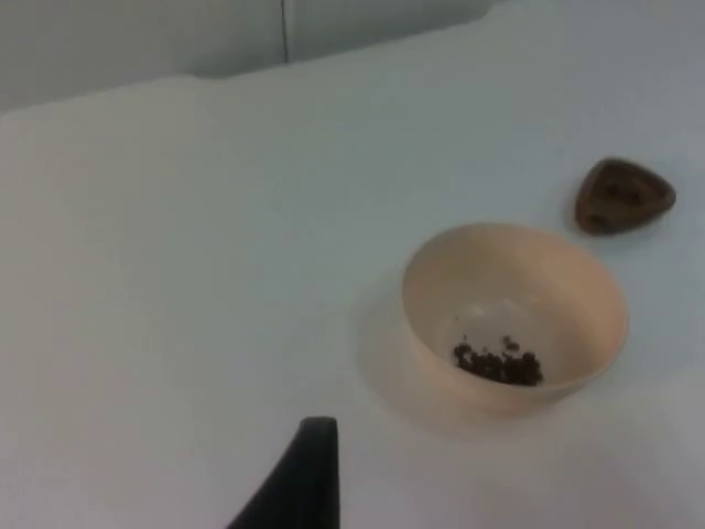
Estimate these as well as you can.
Input: Looking at this photo, what's the depth of the spot at pixel (310, 305) in cm? Answer in JSON.
Output: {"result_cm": 52.0}
Input: By how much does the camera's distance to the spot at pixel (596, 126) exceed its distance to the spot at pixel (50, 377) in cm? Answer in JSON.
Output: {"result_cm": 23.1}
Input: What distance separates the spot at pixel (101, 464) from the camera in cm? Answer in JSON.
Output: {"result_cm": 42.5}
